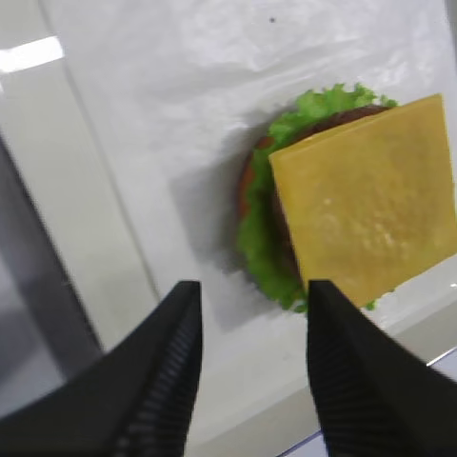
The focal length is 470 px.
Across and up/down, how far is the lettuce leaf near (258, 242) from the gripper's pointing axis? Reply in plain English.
Move 0.003 meters to the right and 0.021 meters down.
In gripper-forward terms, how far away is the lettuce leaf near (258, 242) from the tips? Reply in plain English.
Still 0.087 meters.
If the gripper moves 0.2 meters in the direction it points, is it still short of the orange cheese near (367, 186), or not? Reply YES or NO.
NO
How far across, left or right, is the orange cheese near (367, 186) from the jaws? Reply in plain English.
That's 0.049 meters to the right.
